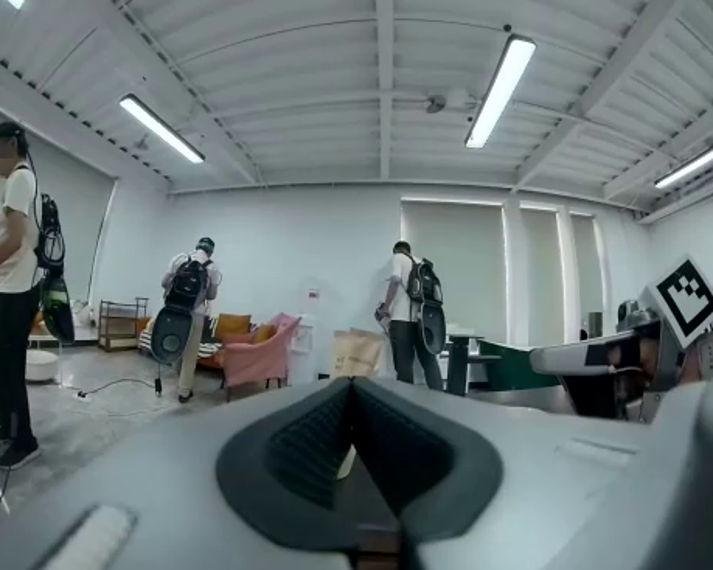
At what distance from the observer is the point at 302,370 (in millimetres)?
2635

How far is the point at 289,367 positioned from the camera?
2640mm

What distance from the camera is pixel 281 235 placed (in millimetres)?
3205

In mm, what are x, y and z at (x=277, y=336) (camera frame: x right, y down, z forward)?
(-694, 459, 1990)

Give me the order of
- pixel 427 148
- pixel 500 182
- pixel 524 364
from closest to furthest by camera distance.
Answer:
pixel 524 364 → pixel 427 148 → pixel 500 182

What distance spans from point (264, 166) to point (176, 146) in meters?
1.33

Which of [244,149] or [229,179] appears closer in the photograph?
[244,149]

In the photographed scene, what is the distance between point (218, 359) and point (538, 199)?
475.1cm

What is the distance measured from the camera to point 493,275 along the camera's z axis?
307.8 centimetres

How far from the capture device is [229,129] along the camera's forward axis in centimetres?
218.4

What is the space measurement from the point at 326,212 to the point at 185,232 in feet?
8.01

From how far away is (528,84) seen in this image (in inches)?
53.42

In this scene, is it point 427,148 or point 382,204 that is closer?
point 427,148

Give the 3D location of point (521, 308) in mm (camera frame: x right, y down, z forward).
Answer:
(2326, 367, 2946)

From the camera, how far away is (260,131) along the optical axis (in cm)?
226.2

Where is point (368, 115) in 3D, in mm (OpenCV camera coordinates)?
(137, -1733, 2042)

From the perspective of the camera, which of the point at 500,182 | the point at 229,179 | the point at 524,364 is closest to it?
the point at 524,364

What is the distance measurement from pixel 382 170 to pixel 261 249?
2016mm

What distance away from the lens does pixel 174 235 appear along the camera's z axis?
130.40 inches

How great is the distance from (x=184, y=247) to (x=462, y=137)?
4.33 metres

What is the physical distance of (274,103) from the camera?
71.50 inches

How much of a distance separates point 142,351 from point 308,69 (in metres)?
4.16

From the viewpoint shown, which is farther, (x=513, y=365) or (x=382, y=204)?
(x=382, y=204)
